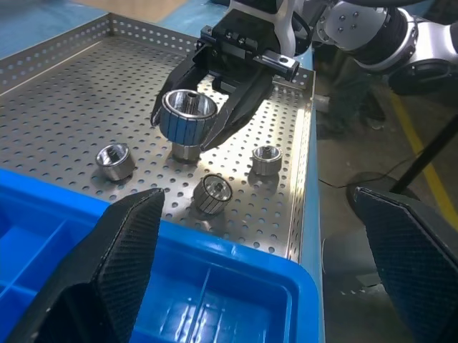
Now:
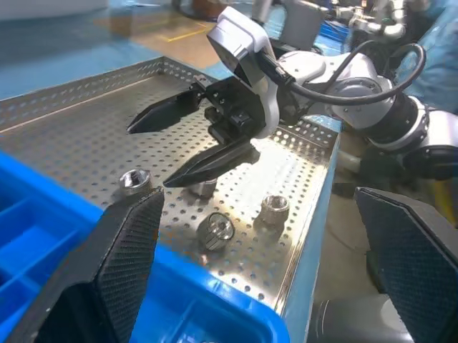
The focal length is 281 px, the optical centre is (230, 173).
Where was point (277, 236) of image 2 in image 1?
[274, 187]
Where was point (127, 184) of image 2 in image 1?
[105, 162]
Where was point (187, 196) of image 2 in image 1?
[174, 164]
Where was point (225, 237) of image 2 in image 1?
[224, 198]
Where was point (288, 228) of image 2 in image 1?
[283, 177]
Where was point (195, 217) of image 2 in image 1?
[186, 184]
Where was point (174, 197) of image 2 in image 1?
[160, 167]
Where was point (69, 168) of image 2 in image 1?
[35, 156]
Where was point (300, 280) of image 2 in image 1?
[305, 226]
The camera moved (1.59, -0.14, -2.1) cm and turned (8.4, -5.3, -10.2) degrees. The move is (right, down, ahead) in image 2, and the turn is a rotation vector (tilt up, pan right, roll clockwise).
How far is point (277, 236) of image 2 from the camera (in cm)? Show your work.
In image 1: (274, 187)
Lens distortion: small
With the camera's turn undone = (274, 187) rotated by (-8.4, 5.3, 10.2) degrees = (295, 240)
Disparity in x = 295 - 277 = 18 px
Pixels from centre = 295 - 230 = 65 px
Depth = (focal length · move right - pixels from centre · move ahead) / disparity = (281 · 1.59 - 65 · (-2.1)) / 18 = (446.79 - (-136.5)) / 18 = 583.29 / 18 = 32.4 cm
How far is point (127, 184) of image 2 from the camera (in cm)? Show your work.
In image 1: (105, 162)
Lens distortion: small
With the camera's turn undone = (105, 162) rotated by (-8.4, 5.3, 10.2) degrees = (135, 184)
Disparity in x = 135 - 127 = 8 px, too small to triangulate
Depth by eye ≈ 30.4 cm
